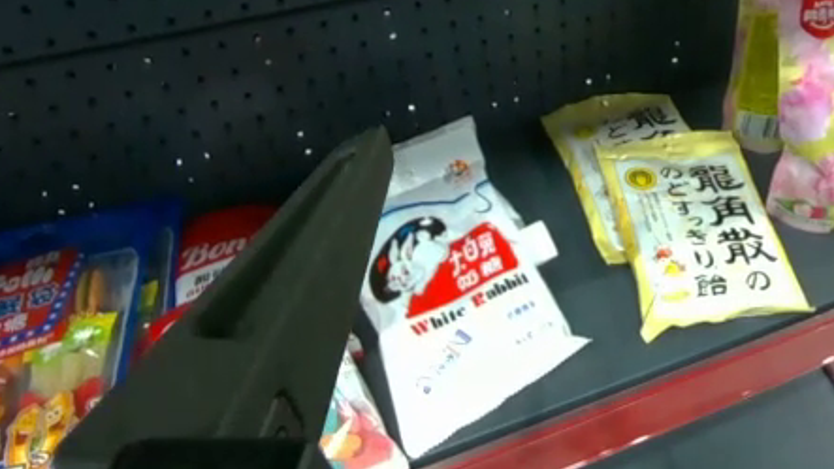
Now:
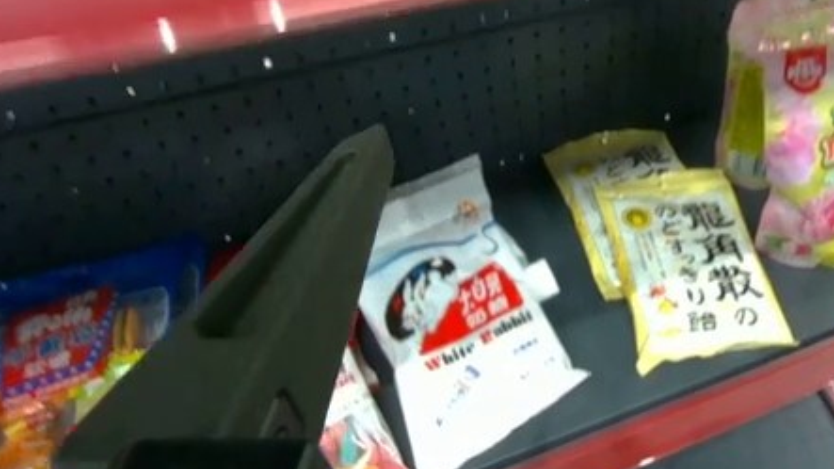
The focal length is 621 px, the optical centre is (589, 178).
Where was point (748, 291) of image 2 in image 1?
[760, 254]
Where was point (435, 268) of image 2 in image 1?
[424, 227]
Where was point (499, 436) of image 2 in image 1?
[492, 405]
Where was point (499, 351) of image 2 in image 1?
[492, 314]
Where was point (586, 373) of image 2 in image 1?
[586, 340]
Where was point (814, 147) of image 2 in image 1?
[832, 97]
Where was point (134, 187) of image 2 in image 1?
[101, 141]
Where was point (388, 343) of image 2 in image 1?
[372, 306]
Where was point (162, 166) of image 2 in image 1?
[131, 118]
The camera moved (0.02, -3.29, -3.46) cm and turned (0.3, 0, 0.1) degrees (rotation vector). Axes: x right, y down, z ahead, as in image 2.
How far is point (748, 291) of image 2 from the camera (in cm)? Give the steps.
Match in image 1: (760, 254)
Lens distortion: small
Without the rotation = (760, 254) rotated by (-0.3, 0, -0.1) degrees = (760, 257)
Parallax in y = 257 - 291 = -34 px
Pixels from centre = 257 - 178 = 79 px
Depth = (focal length × move down - pixels from centre × move ahead) / parallax = (621 × (-3.29) - 79 × (-3.46)) / (-34) = (-2043.09 - (-273.34)) / (-34) = -1769.75 / (-34) = 52.1 cm
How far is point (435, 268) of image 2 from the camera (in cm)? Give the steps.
Match in image 1: (424, 227)
Lens distortion: small
Without the rotation = (424, 227) rotated by (-0.3, 0, -0.1) degrees = (424, 231)
Parallax in y = 231 - 268 = -37 px
Pixels from centre = 231 - 178 = 53 px
Depth = (focal length × move down - pixels from centre × move ahead) / parallax = (621 × (-3.29) - 53 × (-3.46)) / (-37) = (-2043.09 - (-183.38)) / (-37) = -1859.71 / (-37) = 50.3 cm
